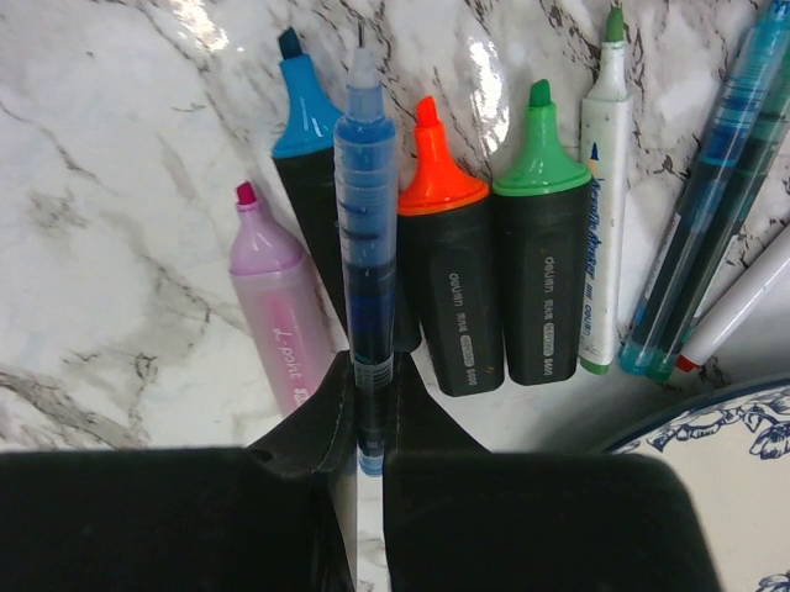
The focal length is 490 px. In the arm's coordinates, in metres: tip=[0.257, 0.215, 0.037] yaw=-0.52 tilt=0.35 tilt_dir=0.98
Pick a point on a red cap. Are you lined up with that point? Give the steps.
Red cap: pixel (440, 188)
Spot straight below the gripper: (379, 323)
Error right in the picture ≈ 0.019 m
Error up in the picture ≈ 0.052 m
Picture right, in the arm's axes = (cos(yaw), sin(yaw)) = (cos(-0.52), sin(-0.52)) = (0.868, -0.497)
Picture up, in the arm's axes = (-sin(yaw), cos(yaw)) = (0.497, 0.868)
Move = error right · picture right + error up · picture up = 0.019 · (0.868, -0.497) + 0.052 · (0.497, 0.868) = (0.042, 0.036) m
Target = tip + move = (0.257, 0.215) + (0.042, 0.036) = (0.299, 0.251) m
Distance to move = √(0.042² + 0.036²) = 0.055 m
Lined up (within 0.02 m)? 0.055 ≥ 0.02, so no
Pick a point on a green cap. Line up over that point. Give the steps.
Green cap: pixel (541, 172)
Spot straight below the gripper: (379, 323)
Error right in the picture ≈ 0.045 m
Error up in the picture ≈ 0.057 m
Picture right, in the arm's axes = (cos(yaw), sin(yaw)) = (cos(-0.52), sin(-0.52)) = (0.868, -0.497)
Picture up, in the arm's axes = (-sin(yaw), cos(yaw)) = (0.497, 0.868)
Move = error right · picture right + error up · picture up = 0.045 · (0.868, -0.497) + 0.057 · (0.497, 0.868) = (0.067, 0.027) m
Target = tip + move = (0.257, 0.215) + (0.067, 0.027) = (0.324, 0.242) m
Distance to move = √(0.067² + 0.027²) = 0.072 m
Lined up before the move (within 0.02 m)? 0.072 ≥ 0.02, so no
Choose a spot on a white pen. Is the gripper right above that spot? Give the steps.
White pen: pixel (736, 305)
Spot straight below the gripper: (379, 323)
Error right in the picture ≈ 0.118 m
Error up in the picture ≈ 0.010 m
Picture right, in the arm's axes = (cos(yaw), sin(yaw)) = (cos(-0.52), sin(-0.52)) = (0.868, -0.497)
Picture up, in the arm's axes = (-sin(yaw), cos(yaw)) = (0.497, 0.868)
Move = error right · picture right + error up · picture up = 0.118 · (0.868, -0.497) + 0.010 · (0.497, 0.868) = (0.107, -0.050) m
Target = tip + move = (0.257, 0.215) + (0.107, -0.050) = (0.364, 0.165) m
Distance to move = √(0.107² + (-0.050)²) = 0.118 m
Lined up (within 0.02 m)? 0.118 ≥ 0.02, so no
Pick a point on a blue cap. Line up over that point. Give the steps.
Blue cap: pixel (314, 116)
Spot straight below the gripper: (379, 323)
Error right in the picture ≈ -0.013 m
Error up in the picture ≈ 0.071 m
Picture right, in the arm's axes = (cos(yaw), sin(yaw)) = (cos(-0.52), sin(-0.52)) = (0.868, -0.497)
Picture up, in the arm's axes = (-sin(yaw), cos(yaw)) = (0.497, 0.868)
Move = error right · picture right + error up · picture up = -0.013 · (0.868, -0.497) + 0.071 · (0.497, 0.868) = (0.024, 0.068) m
Target = tip + move = (0.257, 0.215) + (0.024, 0.068) = (0.281, 0.283) m
Distance to move = √(0.024² + 0.068²) = 0.072 m
Lined up before the move (within 0.02 m)? 0.072 ≥ 0.02, so no
